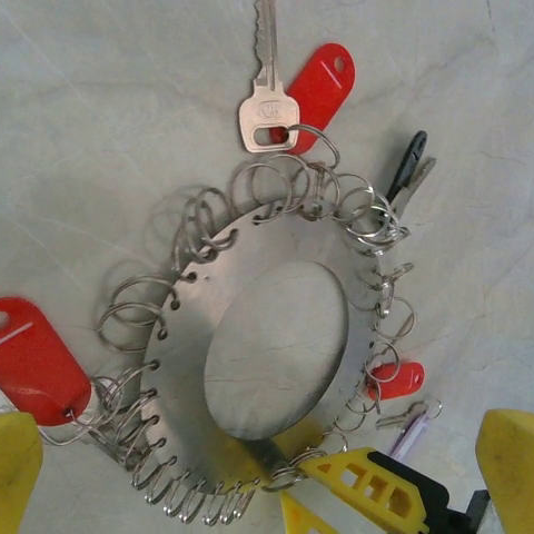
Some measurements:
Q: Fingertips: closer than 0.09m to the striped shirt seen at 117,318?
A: I can't tell, because I don't see any striped shirt.
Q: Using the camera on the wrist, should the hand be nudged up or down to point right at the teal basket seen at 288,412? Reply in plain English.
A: I'd need a view that shows the teal basket, and this one doesn't.
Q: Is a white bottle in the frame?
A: no
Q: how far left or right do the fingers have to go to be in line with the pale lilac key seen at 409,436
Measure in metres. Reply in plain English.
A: About 0.107m to the right, I think.
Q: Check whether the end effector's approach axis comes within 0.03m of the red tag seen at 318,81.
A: no
